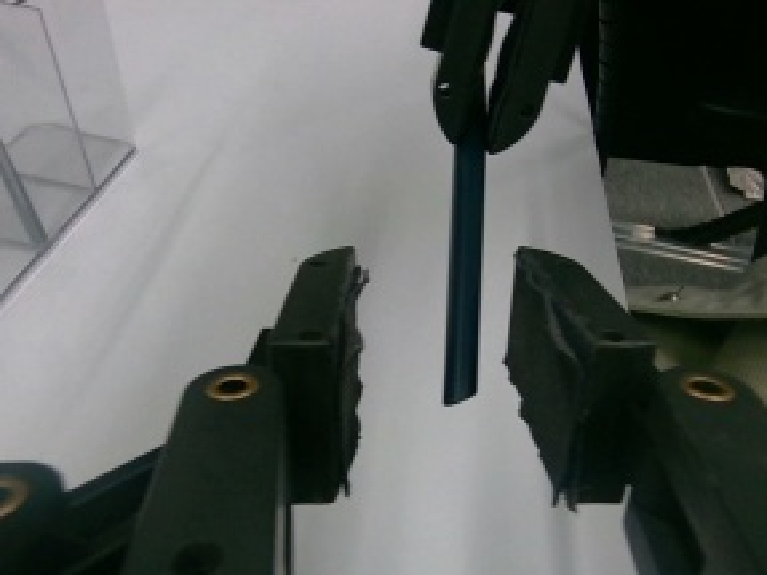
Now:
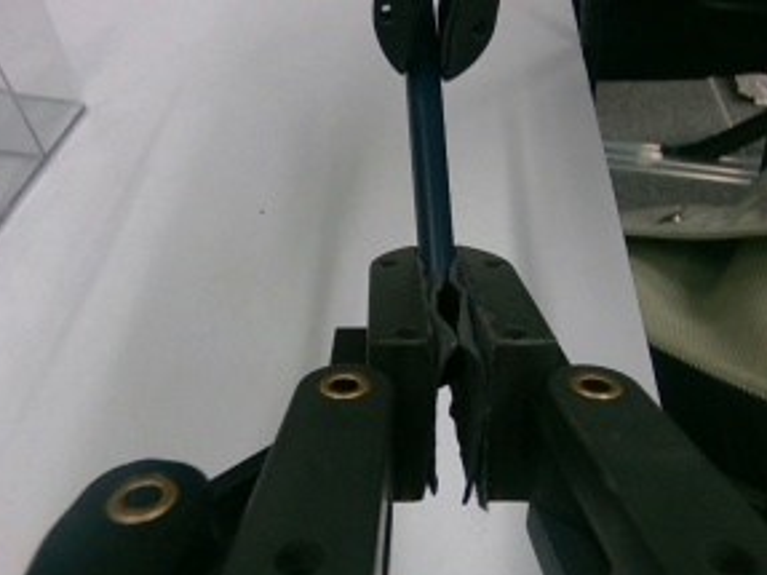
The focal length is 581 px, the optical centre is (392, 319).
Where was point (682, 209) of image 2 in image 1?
[680, 289]
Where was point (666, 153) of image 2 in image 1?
[659, 235]
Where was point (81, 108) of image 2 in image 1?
[131, 149]
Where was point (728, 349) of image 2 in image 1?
hidden
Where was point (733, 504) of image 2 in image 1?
on the gripper
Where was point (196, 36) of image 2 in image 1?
[240, 92]
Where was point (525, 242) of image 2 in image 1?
hidden
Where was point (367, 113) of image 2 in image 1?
[394, 177]
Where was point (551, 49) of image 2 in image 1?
[569, 134]
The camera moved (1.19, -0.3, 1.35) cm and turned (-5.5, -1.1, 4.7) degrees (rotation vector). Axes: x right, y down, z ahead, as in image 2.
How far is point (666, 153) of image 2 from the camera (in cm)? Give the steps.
In image 1: (659, 235)
Lens distortion: small
With the camera's turn undone = (659, 235) rotated by (5.5, 1.1, -4.7) degrees = (668, 153)
Disparity in x = 668 - 666 = 2 px, too small to triangulate
Depth ≈ 130.3 cm
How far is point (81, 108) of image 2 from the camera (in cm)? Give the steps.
In image 1: (131, 149)
Lens distortion: small
With the camera's turn undone = (131, 149) rotated by (5.5, 1.1, -4.7) degrees = (121, 111)
Disparity in x = 121 - 81 = 40 px
Pixels from centre = 121 - 392 = -271 px
Depth = (focal length * move right - pixels from centre * move ahead) / disparity = (581 * 1.19 - (-271) * 1.35) / 40 = (691.39 - (-365.85)) / 40 = 1057.24 / 40 = 26.4 cm
